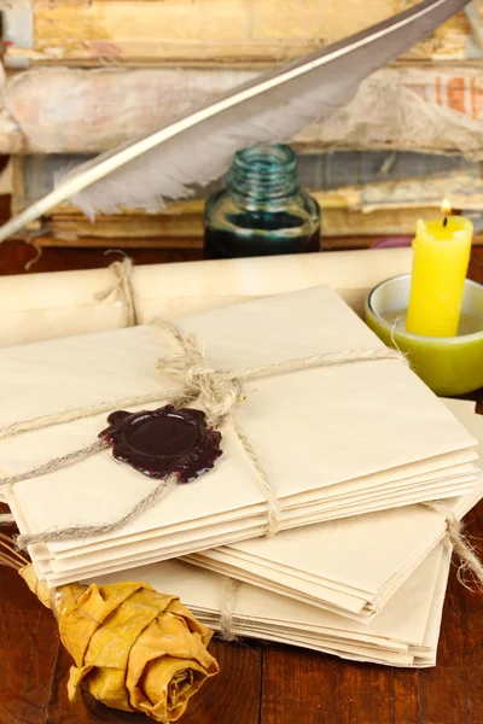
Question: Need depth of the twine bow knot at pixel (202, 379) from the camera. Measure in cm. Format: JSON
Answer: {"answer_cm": 57}

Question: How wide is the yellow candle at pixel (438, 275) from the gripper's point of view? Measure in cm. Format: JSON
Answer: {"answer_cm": 2}

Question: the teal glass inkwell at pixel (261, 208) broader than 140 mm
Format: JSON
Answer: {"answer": false}

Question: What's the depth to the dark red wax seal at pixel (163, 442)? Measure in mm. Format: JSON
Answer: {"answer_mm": 551}

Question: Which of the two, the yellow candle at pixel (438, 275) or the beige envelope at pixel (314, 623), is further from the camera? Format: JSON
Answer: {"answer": "yellow candle"}

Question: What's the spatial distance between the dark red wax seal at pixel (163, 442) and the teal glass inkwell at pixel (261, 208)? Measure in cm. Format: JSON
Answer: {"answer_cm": 20}

